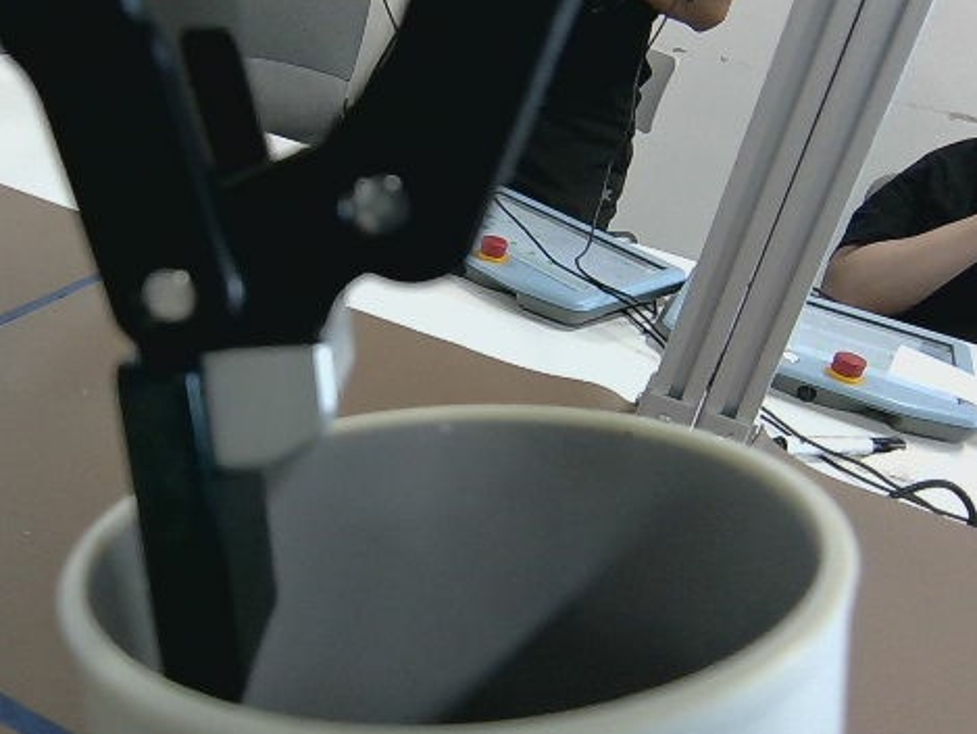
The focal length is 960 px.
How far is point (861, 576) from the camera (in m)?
0.506
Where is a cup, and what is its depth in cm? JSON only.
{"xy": [555, 641], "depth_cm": 14.7}
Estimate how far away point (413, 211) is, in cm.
9.5
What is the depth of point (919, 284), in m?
1.358
